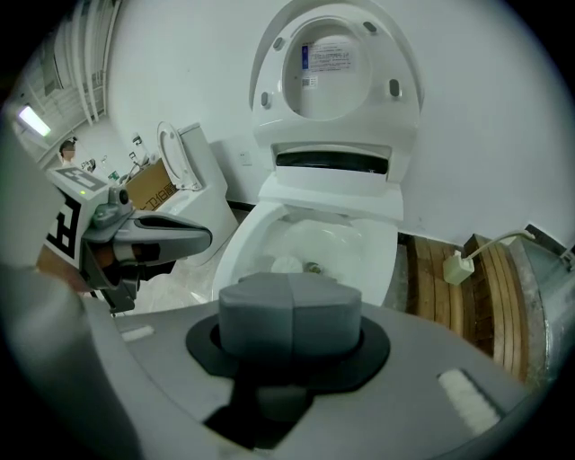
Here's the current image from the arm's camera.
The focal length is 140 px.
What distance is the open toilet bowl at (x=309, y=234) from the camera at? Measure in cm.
46.8
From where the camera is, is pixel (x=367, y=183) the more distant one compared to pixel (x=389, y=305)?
no
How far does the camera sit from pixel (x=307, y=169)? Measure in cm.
33.0
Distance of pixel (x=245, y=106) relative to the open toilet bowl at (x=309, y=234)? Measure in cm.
61.3
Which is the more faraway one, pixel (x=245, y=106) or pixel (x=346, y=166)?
pixel (x=245, y=106)
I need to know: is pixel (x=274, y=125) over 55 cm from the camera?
no
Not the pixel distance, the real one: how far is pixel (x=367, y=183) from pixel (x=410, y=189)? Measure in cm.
35.2
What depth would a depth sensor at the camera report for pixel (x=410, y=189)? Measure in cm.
43.9
